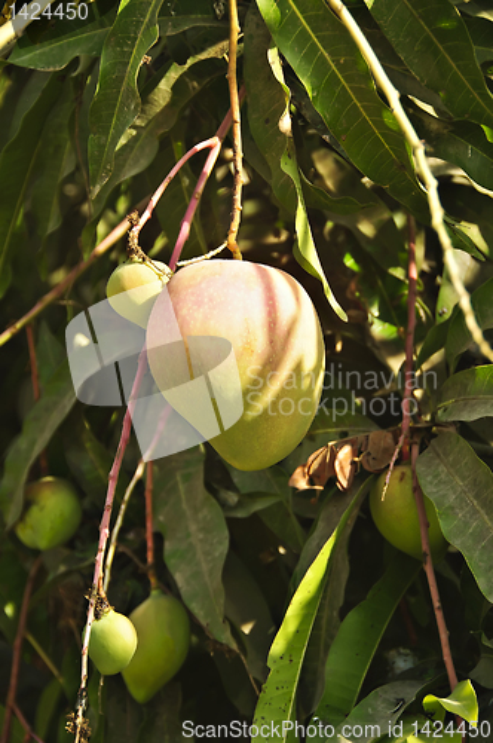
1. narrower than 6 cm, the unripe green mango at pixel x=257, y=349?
No.
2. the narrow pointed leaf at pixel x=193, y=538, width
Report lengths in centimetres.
3.7
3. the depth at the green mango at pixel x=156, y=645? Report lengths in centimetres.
58.5
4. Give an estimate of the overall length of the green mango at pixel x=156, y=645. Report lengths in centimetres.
6.5
